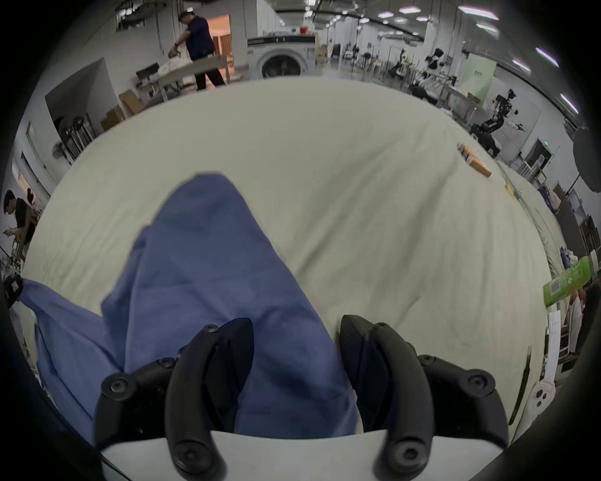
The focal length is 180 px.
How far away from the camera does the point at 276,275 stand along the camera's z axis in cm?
14.7

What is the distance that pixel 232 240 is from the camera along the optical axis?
0.177 metres

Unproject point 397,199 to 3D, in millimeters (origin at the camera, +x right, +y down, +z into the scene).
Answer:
(98, -42, 161)

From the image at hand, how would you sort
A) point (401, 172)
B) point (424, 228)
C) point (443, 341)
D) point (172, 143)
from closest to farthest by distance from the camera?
point (443, 341), point (424, 228), point (401, 172), point (172, 143)

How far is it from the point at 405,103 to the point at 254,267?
2.073 feet

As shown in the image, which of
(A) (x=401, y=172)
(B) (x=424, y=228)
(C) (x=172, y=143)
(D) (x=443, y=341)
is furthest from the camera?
(C) (x=172, y=143)

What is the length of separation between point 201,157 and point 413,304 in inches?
11.10

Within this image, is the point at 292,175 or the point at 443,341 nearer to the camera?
the point at 443,341

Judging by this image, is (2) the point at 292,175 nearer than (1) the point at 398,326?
No

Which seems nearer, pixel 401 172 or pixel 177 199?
pixel 177 199

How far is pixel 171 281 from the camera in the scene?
0.520 feet

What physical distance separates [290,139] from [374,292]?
8.01 inches

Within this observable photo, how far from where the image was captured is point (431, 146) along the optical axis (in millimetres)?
237

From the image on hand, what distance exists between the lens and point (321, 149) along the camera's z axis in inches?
7.81

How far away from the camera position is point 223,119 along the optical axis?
0.258 metres

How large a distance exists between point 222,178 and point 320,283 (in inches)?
5.38

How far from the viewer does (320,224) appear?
143 mm

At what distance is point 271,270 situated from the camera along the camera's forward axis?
14.8cm

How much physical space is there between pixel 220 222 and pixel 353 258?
5.53 inches

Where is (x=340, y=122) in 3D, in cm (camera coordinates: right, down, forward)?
(6.5, -19.1, 24.4)

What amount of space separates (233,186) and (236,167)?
4.0cm

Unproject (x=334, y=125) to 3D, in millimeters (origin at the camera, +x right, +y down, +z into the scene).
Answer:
(52, -179, 236)

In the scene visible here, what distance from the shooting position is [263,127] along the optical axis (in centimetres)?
22.9
